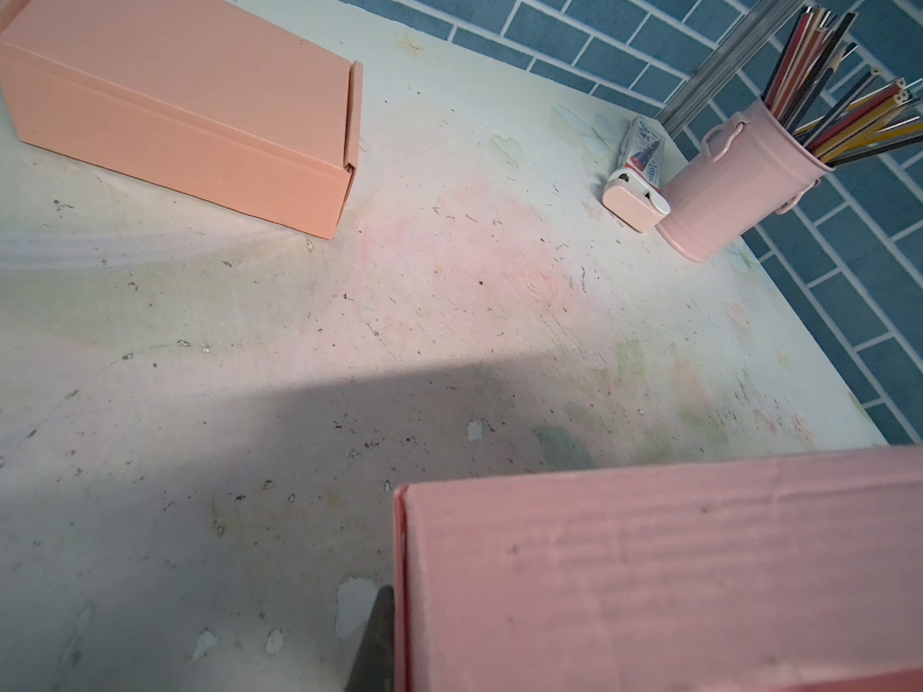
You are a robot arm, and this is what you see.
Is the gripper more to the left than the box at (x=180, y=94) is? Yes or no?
no
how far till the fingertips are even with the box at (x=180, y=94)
155 millimetres
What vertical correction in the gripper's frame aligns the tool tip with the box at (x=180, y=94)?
117 millimetres up
